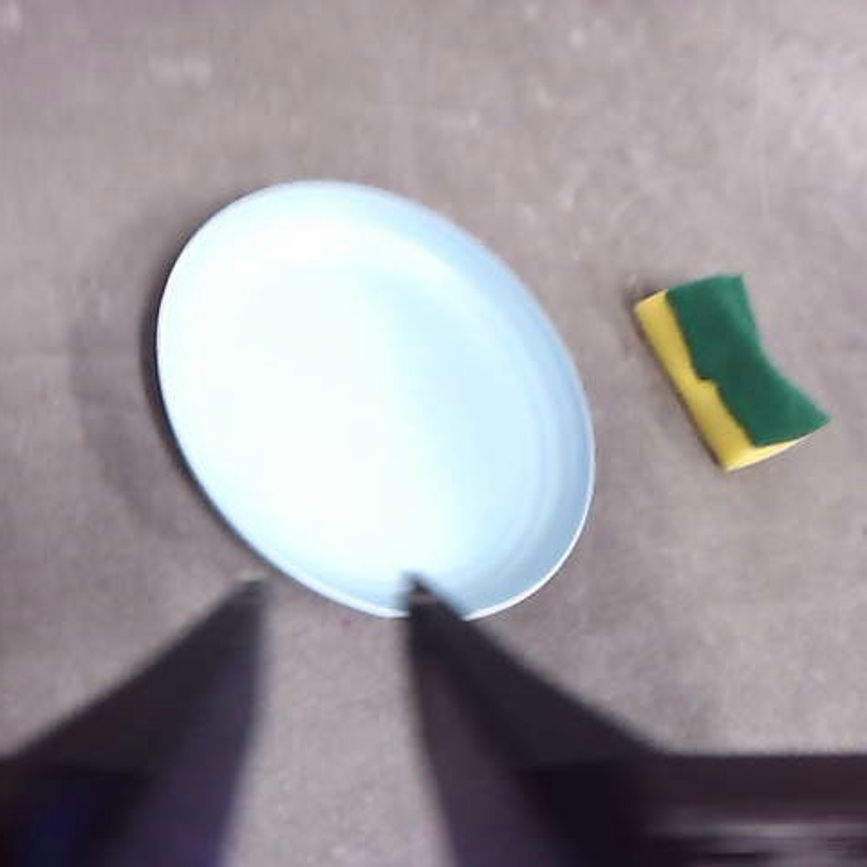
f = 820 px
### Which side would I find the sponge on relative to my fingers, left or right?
right

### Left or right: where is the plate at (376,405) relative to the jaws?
right

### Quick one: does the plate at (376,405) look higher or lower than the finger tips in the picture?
higher

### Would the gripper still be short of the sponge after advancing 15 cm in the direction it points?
yes

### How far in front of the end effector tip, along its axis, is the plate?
22.6 cm

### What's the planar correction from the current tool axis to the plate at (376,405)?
right: 1.8 cm, then down: 4.2 cm

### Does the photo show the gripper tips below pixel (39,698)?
no

